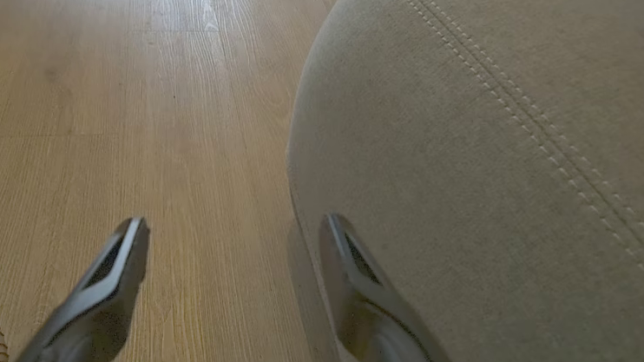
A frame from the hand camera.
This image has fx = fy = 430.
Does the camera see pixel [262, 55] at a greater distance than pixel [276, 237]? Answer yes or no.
Yes.
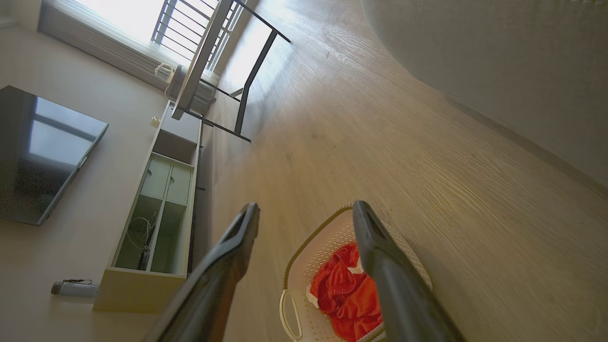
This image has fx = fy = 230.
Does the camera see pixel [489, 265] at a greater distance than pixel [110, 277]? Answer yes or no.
No.
